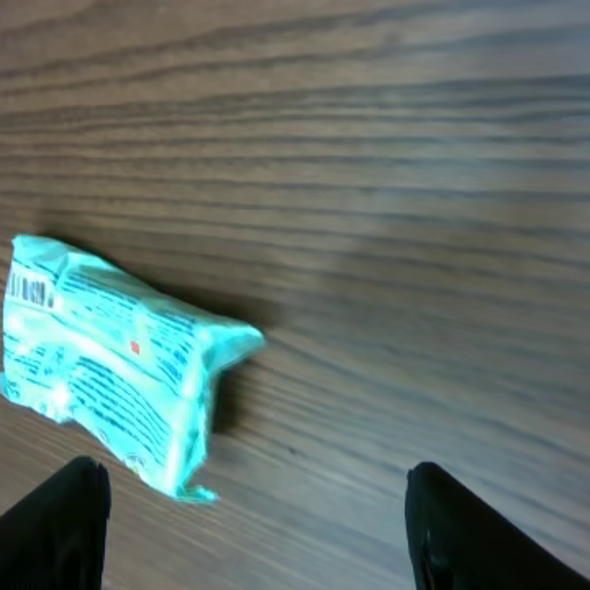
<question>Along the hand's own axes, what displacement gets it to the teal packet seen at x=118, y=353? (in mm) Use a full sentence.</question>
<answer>Measured from the fingertips in the gripper's own frame, the teal packet seen at x=118, y=353 lies 55 mm to the left, 28 mm down and 93 mm forward.</answer>
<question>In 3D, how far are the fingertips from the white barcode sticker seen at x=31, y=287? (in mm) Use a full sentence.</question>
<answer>The white barcode sticker seen at x=31, y=287 sits 152 mm from the gripper's fingertips.</answer>
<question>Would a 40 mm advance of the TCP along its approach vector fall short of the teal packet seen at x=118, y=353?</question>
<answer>Yes.</answer>
